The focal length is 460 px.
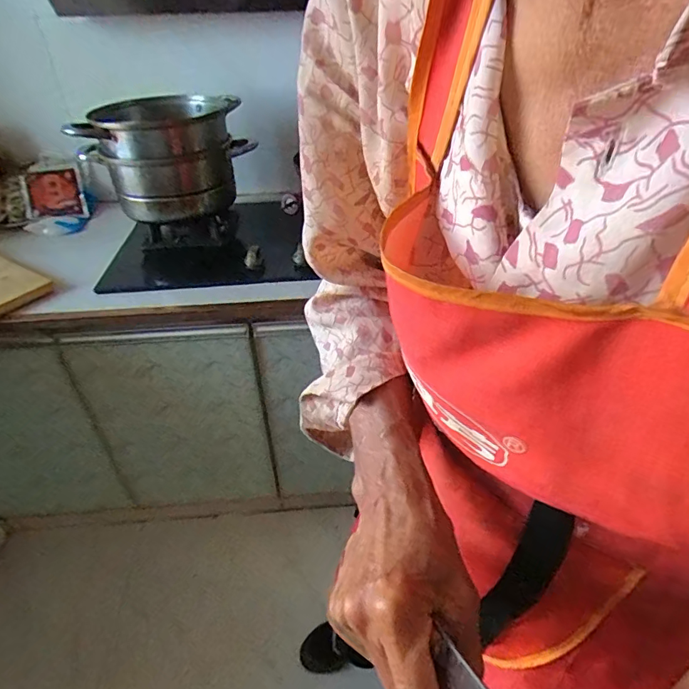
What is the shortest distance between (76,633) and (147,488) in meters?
0.42

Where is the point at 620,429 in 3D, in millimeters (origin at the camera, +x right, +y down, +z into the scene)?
(113, 35, 189)

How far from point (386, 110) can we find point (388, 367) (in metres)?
0.17

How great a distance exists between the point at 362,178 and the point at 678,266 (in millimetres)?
205

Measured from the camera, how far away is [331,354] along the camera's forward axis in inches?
14.55

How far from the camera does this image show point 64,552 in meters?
1.26

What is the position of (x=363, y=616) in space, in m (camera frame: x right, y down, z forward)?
(0.010, 0.139, 0.237)

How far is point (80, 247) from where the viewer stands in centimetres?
109.7

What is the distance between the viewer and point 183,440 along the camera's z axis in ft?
3.73

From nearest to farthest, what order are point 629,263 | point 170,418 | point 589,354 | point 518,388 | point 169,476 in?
point 629,263 < point 589,354 < point 518,388 < point 170,418 < point 169,476

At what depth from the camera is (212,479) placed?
1240mm

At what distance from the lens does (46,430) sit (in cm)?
108.2

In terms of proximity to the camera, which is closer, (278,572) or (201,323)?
(201,323)

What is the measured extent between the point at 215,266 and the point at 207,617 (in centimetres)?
85.9

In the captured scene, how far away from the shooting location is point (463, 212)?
20.2 centimetres

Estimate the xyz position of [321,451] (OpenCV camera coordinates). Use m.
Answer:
(-0.058, 0.273, 1.176)

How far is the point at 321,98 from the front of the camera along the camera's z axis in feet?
0.91

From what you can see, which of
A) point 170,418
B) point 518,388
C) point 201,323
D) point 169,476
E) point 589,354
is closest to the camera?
point 589,354

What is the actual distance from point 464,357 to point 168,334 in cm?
80.8

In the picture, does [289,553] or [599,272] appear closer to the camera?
[599,272]

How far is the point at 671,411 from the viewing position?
0.563ft

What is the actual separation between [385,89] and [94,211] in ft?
4.00

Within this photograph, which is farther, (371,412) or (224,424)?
(224,424)
